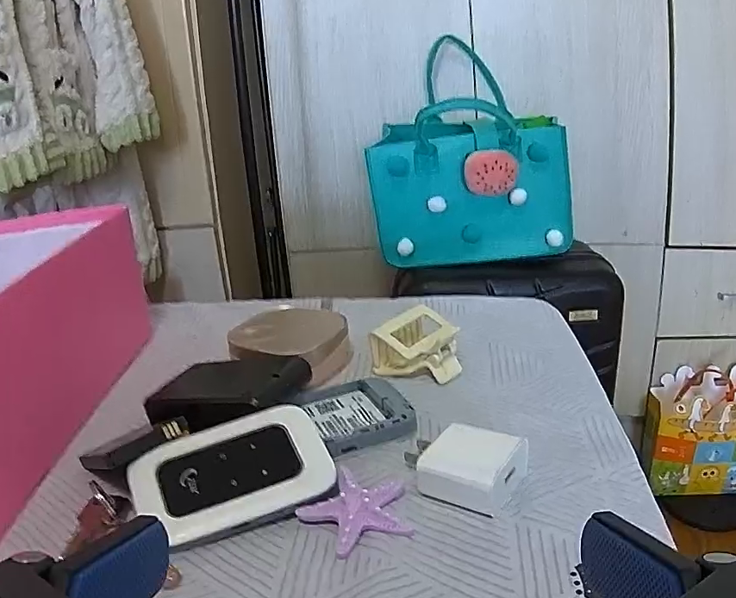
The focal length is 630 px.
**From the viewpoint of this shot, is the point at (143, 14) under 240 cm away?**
yes

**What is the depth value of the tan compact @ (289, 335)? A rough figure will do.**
The depth is 0.42 m.

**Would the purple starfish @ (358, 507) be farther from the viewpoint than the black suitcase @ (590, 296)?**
no

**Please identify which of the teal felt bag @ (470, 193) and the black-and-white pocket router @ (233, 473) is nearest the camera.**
The black-and-white pocket router is in front.

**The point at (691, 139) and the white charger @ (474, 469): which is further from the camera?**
My answer is the point at (691, 139).

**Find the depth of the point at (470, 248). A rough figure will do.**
It's roughly 0.96 m from the lens.

